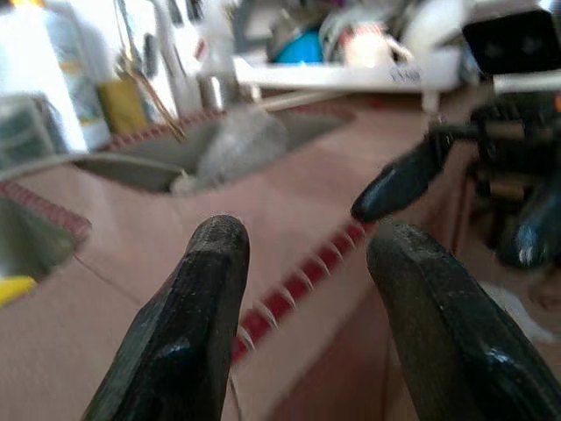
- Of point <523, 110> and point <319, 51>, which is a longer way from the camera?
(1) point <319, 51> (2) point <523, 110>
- (1)
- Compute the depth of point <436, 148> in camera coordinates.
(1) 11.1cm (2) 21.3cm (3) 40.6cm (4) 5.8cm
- (2)
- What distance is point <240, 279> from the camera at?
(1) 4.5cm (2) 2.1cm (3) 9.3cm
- (3)
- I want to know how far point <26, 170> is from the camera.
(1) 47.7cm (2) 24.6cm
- (1)
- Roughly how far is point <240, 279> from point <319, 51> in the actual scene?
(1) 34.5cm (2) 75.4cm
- (2)
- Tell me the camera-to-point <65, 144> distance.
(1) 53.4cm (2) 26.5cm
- (1)
